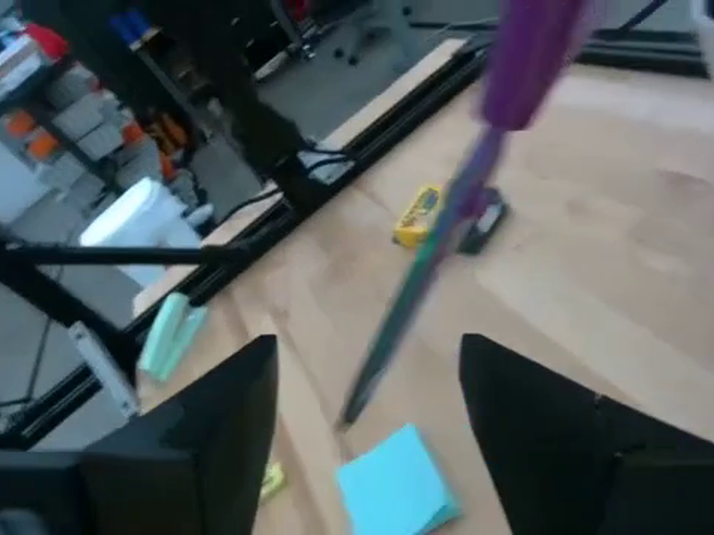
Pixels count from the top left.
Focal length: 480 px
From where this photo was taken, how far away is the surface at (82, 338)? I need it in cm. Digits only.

63.2

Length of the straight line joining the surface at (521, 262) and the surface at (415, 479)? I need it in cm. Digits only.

22.0

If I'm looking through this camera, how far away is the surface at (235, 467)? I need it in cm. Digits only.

7.1

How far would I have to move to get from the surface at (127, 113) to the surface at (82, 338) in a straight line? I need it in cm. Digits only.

236.4

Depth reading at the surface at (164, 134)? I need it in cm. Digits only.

395.4

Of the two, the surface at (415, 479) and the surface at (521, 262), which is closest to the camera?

surface at (415, 479)

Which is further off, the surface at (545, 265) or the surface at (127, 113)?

surface at (127, 113)

